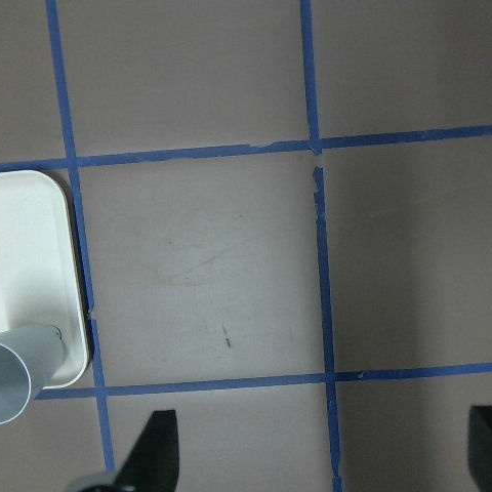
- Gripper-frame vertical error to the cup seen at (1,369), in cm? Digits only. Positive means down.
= 9.5
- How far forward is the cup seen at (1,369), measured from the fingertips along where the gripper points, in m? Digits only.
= 0.291
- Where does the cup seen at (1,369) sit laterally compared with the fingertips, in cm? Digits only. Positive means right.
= -29.0
